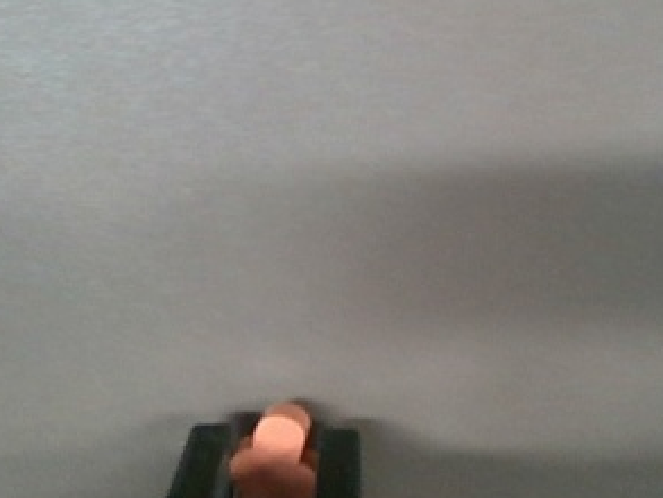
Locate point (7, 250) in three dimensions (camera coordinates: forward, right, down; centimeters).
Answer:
(17.2, -6.3, 0.0)

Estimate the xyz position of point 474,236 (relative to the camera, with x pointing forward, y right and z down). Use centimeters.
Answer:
(16.2, 2.6, -0.2)

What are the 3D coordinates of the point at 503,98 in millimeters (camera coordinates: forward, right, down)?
(157, 31, -27)

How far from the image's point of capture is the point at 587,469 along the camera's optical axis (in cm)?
16.6

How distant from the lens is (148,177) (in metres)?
0.166

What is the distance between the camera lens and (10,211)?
170 millimetres

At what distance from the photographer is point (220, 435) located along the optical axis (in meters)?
0.158

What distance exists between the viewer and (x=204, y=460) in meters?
0.148

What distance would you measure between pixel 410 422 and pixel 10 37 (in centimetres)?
10.6

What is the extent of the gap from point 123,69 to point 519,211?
0.258 ft

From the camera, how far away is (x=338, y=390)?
169 millimetres

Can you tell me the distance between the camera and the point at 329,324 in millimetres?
167

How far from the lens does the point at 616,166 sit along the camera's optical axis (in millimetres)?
157

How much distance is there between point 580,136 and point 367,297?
49mm

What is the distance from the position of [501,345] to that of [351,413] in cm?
3.1

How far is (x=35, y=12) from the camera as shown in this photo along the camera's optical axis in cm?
16.4

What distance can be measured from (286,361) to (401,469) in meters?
0.030
